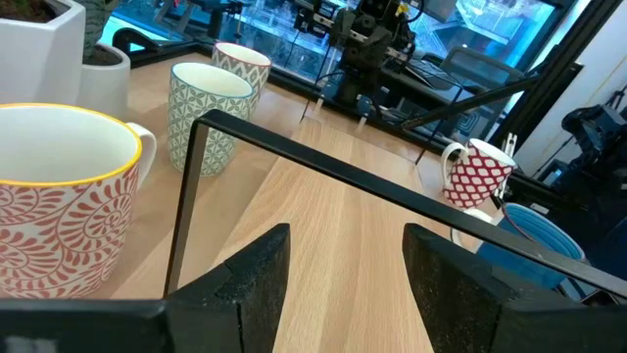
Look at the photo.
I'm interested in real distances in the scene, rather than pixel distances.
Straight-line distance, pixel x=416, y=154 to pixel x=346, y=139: 0.281 m.
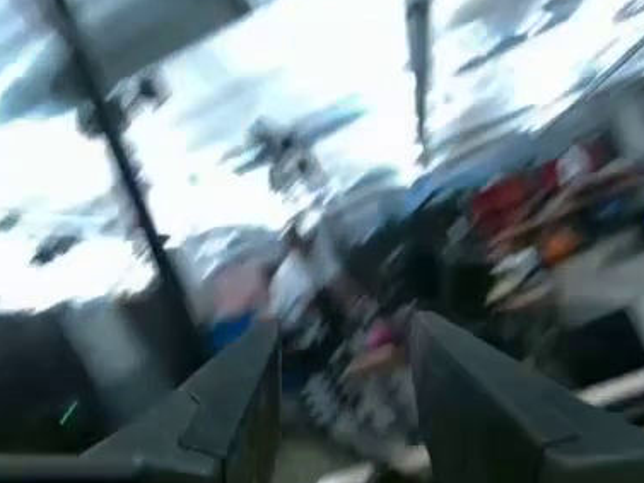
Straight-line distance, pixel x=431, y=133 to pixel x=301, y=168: 1.020 m.
